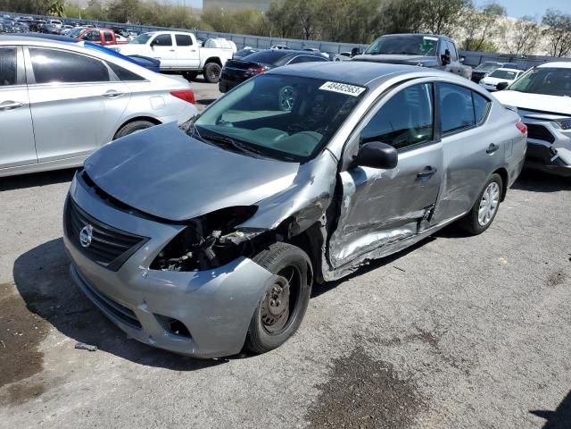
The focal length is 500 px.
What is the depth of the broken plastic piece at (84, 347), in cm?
307.4
